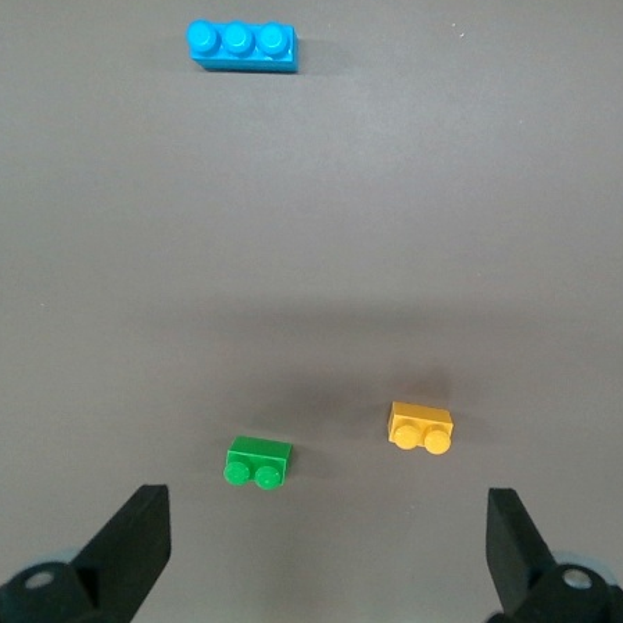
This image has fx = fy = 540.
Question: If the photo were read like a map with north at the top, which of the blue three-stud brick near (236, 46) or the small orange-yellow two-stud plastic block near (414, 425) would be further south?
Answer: the small orange-yellow two-stud plastic block

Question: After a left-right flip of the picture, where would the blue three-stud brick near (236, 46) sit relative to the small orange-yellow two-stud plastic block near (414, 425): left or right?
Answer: right

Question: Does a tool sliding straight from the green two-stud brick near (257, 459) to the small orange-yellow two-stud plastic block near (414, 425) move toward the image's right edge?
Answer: yes

